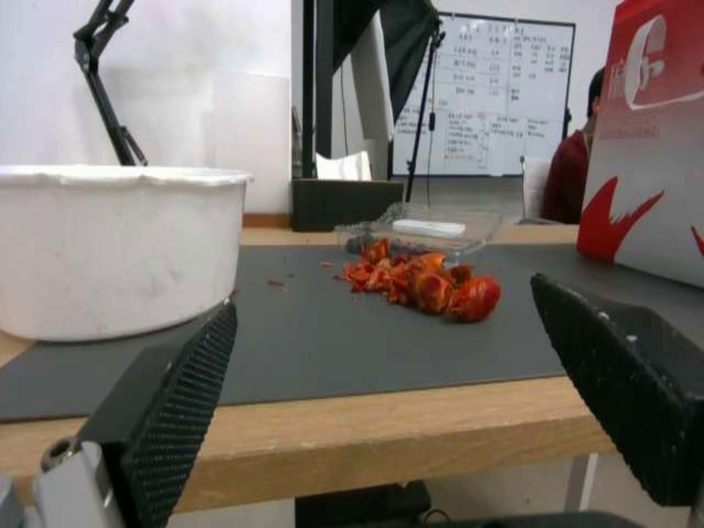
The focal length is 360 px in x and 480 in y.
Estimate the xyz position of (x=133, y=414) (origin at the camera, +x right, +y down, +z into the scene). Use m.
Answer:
(-0.045, 0.023, 0.073)

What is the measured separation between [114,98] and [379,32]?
86.1cm

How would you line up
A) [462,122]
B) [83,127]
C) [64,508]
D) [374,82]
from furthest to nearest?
[462,122] → [374,82] → [83,127] → [64,508]

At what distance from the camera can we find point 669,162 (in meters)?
0.462

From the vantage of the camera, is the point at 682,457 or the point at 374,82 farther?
the point at 374,82

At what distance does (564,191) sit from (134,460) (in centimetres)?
219.8

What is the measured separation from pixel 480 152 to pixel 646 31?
234.2cm

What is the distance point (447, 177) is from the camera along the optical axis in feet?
8.912

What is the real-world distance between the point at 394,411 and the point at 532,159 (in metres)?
2.148

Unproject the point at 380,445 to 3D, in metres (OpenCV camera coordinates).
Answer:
(0.014, 0.066, 0.175)

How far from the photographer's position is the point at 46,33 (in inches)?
25.90

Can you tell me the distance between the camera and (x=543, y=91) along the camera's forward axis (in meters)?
2.691

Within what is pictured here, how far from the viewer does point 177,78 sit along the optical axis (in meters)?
0.709

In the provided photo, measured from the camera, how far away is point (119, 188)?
23.7cm

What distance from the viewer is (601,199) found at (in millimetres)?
559

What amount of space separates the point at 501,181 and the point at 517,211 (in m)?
0.259

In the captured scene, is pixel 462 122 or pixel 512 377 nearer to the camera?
pixel 512 377

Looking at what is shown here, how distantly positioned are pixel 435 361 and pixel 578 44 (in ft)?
10.811

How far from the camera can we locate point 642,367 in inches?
2.85

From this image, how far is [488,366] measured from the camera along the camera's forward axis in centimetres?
24.0

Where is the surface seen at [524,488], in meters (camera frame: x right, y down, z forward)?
(0.662, 0.635, 1.351)

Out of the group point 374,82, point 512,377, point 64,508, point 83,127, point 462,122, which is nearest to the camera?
point 64,508

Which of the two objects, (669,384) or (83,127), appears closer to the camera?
(669,384)
